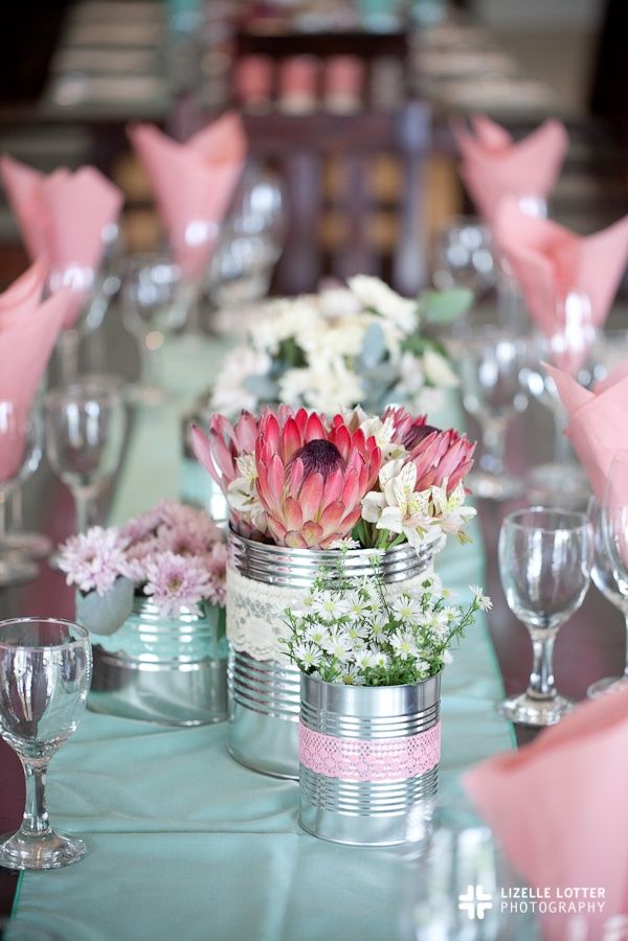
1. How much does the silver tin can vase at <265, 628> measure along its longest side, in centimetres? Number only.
15.6
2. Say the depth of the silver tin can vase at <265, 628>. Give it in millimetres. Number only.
1590
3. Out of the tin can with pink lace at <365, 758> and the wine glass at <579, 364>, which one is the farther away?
wine glass
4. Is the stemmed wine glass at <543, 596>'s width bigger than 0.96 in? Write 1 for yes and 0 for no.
1
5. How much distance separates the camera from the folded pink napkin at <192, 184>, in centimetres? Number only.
294.5
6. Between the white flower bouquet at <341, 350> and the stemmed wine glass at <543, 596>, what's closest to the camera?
stemmed wine glass
